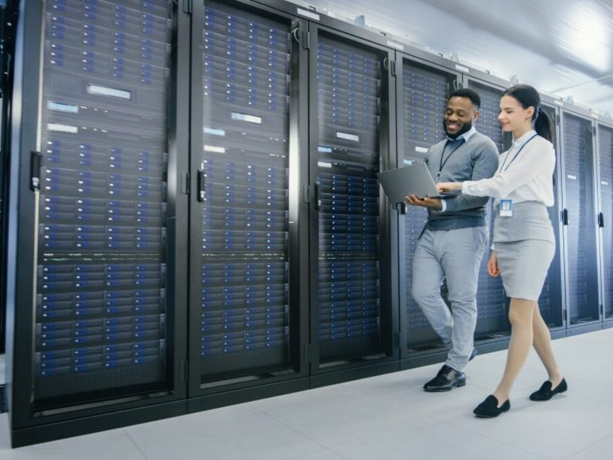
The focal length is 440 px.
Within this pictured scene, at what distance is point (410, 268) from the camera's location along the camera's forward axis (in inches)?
114

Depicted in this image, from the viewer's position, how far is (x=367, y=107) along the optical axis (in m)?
2.78

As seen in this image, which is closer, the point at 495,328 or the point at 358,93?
the point at 358,93

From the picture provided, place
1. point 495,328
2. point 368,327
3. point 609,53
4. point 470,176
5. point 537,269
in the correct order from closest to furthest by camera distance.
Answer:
point 537,269
point 470,176
point 368,327
point 495,328
point 609,53

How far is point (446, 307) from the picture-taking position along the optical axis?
7.69 feet

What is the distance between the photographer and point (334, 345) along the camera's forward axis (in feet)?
8.43

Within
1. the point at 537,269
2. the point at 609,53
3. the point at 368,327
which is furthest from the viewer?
the point at 609,53

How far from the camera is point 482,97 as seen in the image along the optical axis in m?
3.42

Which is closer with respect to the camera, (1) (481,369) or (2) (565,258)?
(1) (481,369)

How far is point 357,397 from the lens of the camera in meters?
2.18

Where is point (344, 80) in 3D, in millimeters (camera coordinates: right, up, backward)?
(237, 910, -2691)

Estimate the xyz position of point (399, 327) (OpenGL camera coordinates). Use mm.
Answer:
(573, -598, -2692)

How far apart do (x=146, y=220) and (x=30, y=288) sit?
0.52 metres

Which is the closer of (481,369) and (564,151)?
(481,369)

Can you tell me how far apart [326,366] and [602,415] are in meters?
1.30

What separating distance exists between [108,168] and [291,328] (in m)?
1.18

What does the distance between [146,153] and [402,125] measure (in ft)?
5.25

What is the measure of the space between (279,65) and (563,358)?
266cm

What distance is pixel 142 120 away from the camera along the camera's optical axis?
6.68 ft

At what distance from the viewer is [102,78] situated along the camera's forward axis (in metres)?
1.95

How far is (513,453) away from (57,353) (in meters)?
1.76

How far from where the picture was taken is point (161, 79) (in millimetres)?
2086

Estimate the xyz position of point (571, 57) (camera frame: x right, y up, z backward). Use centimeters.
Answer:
(334, 217, -544)
